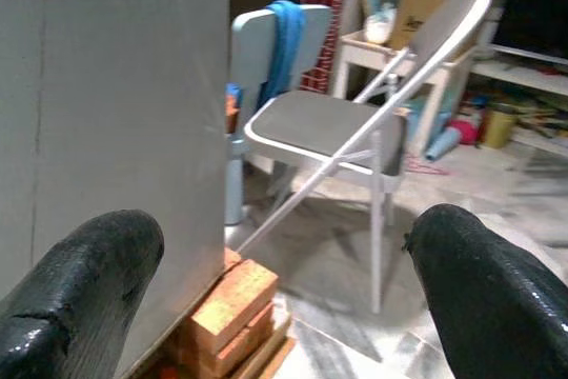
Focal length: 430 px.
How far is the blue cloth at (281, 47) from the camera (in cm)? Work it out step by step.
Real size ~ 23.1 cm
Edges: (278, 93), (286, 0)
Size in the image = sqrt((286 - 278)**2 + (93 - 0)**2) = 93 px
Depth = focal length * real size / size in the image = 430 * 23.1 / 93 = 106.8 cm
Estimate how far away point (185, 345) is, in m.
0.848
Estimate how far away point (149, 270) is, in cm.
9.8
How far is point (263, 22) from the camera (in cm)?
99.9
